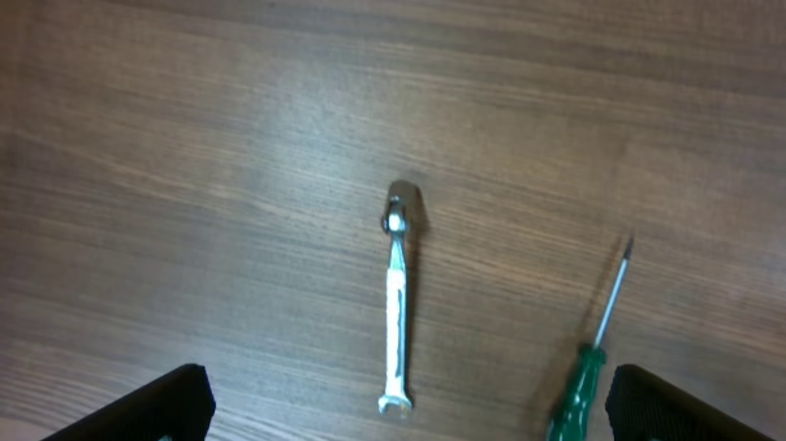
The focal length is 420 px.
Q1. Which direction, right or left, would the green-handled screwdriver @ (566,427) travel in this view if relocated farther from the gripper on the same side?
A1. Right

Q2. For a loop over y counting down from height-1 in top-left-origin pixel coordinates, which is reached first, the thin metal shaft @ (627,253) or the green-handled screwdriver @ (566,427)?
A2. The green-handled screwdriver

